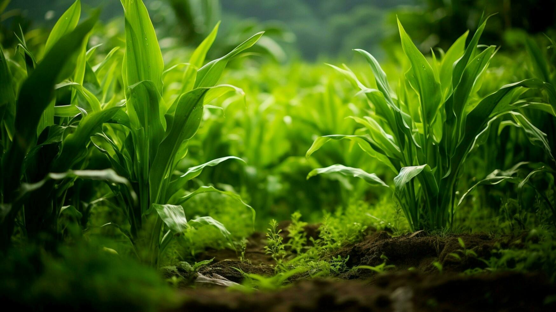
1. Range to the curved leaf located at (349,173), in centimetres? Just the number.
121.6
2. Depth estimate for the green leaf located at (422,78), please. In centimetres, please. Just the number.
117.3
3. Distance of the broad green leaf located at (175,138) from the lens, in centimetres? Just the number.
106.1
